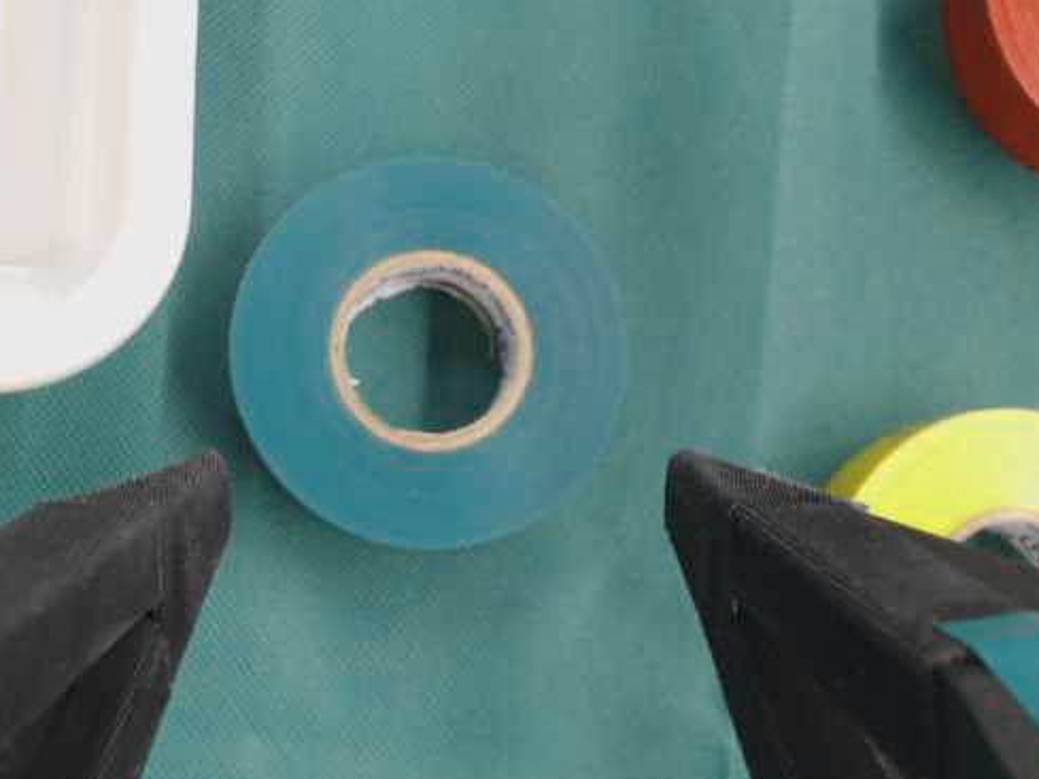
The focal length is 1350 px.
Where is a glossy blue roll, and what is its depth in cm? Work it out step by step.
Pixel: (396, 495)
Edge pixels: (230, 354), (623, 354)
Span in pixels = 623 - 230 = 393 px
Real span ≈ 7.2 cm
Distance = focal length · real span / span in pixels = 1350 · 7.2 / 393 = 24.7 cm
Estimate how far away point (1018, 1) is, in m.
0.263
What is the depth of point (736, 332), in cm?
27.1
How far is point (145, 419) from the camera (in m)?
0.257
